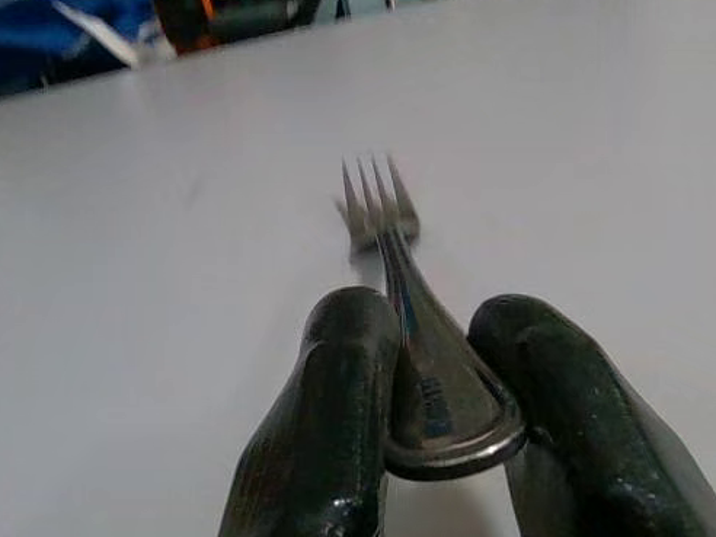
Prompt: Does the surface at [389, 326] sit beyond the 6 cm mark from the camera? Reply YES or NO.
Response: YES.

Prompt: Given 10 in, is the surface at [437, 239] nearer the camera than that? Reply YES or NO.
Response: YES.

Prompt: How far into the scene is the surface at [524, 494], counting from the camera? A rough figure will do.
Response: Roughly 8 cm.

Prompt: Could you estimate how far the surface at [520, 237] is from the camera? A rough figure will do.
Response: Roughly 18 cm.

